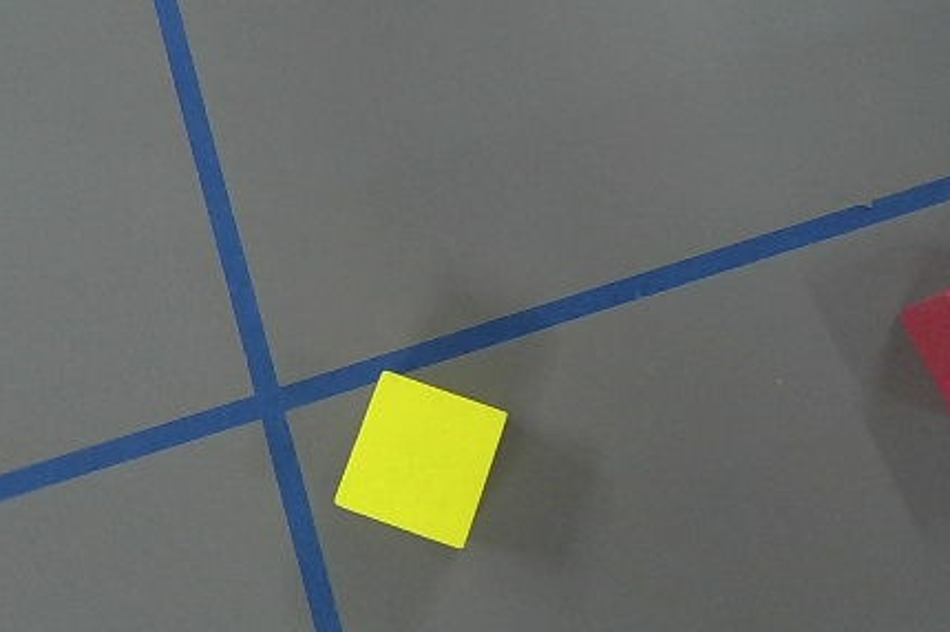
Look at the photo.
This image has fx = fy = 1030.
**Question:** Give me the depth of the yellow block.
A) 38.0 cm
B) 8.9 cm
C) 18.4 cm
**Answer:** A

**Question:** Tell me how wide the yellow block is.
A) 4.9 cm
B) 8.6 cm
**Answer:** A

